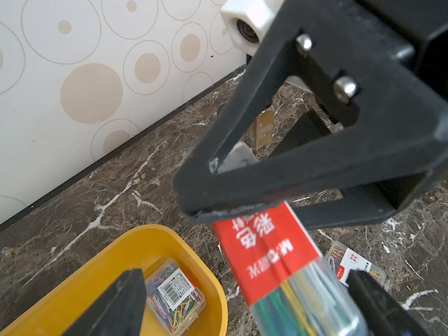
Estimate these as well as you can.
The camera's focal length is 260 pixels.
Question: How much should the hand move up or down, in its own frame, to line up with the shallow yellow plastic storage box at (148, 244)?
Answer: Down 178 mm.

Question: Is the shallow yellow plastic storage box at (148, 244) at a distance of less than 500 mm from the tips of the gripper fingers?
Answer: Yes.

